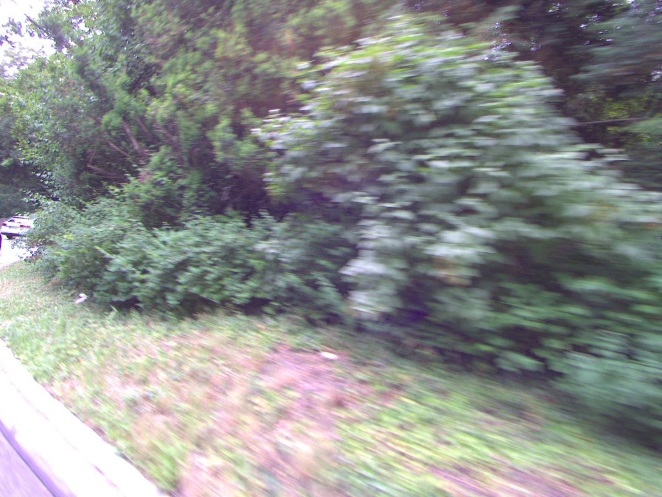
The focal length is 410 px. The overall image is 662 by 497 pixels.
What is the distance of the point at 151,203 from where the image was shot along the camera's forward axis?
5097mm

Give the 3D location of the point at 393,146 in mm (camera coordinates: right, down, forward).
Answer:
(449, -696, 2913)

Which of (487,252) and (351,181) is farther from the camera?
(351,181)

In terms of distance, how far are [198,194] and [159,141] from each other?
1.35 meters

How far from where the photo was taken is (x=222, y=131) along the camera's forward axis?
13.5ft

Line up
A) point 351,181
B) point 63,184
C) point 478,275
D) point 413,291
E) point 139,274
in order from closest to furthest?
point 478,275 < point 351,181 < point 413,291 < point 139,274 < point 63,184

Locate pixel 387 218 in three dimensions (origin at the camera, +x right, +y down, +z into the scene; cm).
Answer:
(38, -20, 277)

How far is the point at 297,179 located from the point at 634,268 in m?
2.37

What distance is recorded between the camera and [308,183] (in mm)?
3478

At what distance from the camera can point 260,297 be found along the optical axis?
13.1 feet

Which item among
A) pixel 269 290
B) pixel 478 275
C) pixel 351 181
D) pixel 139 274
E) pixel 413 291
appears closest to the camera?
pixel 478 275

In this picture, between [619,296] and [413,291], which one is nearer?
[619,296]

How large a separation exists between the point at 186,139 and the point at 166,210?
965 mm

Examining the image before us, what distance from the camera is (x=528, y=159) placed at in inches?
92.9

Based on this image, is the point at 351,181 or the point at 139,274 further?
the point at 139,274

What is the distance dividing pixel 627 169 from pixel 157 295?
4642mm

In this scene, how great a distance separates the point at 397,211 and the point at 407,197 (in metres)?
0.12

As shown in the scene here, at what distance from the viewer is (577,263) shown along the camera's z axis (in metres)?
3.10

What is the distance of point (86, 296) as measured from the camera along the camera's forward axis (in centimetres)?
636

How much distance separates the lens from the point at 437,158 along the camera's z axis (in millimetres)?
2568

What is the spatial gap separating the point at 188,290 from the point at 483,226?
3060 mm

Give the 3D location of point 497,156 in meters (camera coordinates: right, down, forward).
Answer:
(1.02, -0.54, 2.45)

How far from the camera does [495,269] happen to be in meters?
2.63
